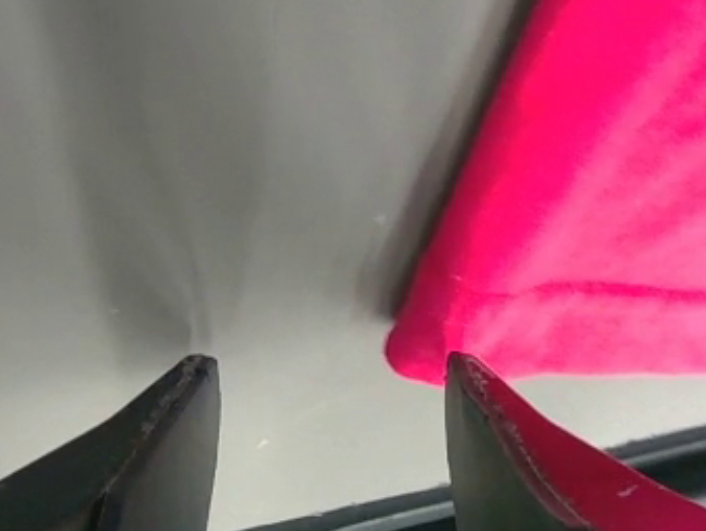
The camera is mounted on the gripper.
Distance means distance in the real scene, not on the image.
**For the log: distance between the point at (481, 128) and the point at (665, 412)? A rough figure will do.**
around 5 inches

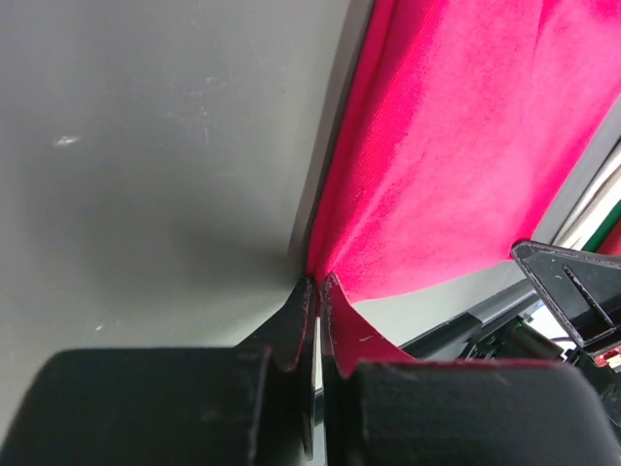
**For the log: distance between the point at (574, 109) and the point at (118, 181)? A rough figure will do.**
around 10 inches

